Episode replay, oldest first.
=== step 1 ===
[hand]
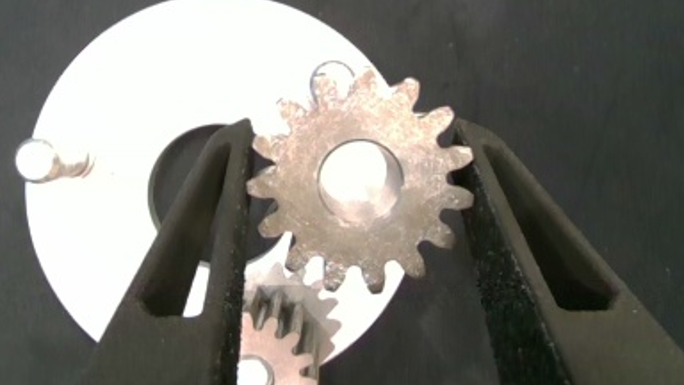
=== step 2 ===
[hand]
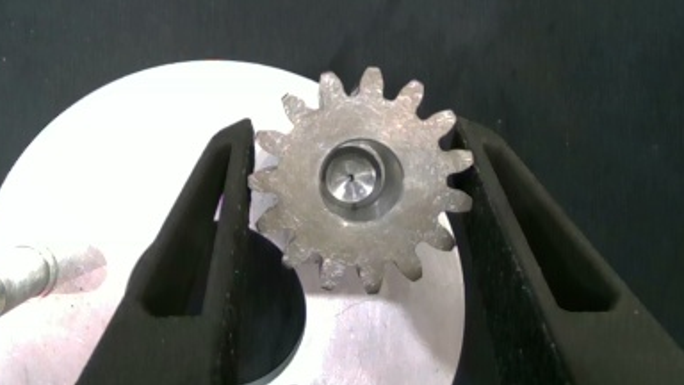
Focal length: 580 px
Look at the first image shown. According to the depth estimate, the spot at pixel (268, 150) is 0.105 m from the camera.
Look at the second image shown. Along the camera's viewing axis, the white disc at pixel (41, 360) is 0.162 m out.
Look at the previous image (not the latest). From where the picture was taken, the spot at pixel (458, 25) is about 0.198 m away.
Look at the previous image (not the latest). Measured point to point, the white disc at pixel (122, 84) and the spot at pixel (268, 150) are 0.112 m apart.
